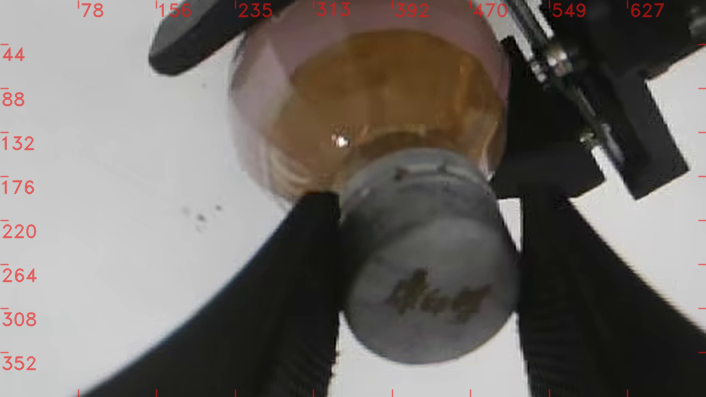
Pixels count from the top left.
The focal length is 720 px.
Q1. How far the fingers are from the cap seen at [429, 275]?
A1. 0.5 inches

